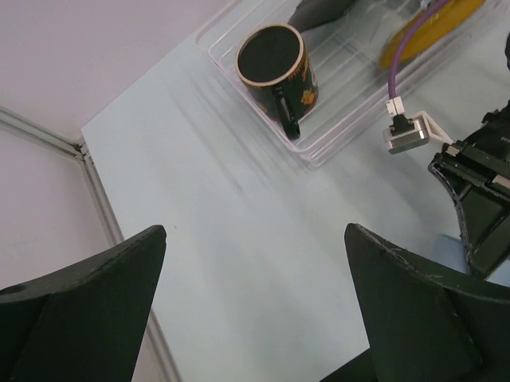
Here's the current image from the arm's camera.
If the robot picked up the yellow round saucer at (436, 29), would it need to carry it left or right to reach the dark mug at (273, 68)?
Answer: left
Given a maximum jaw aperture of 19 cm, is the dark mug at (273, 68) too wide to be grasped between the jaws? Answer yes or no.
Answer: no
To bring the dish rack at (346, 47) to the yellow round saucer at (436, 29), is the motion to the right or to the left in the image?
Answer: right
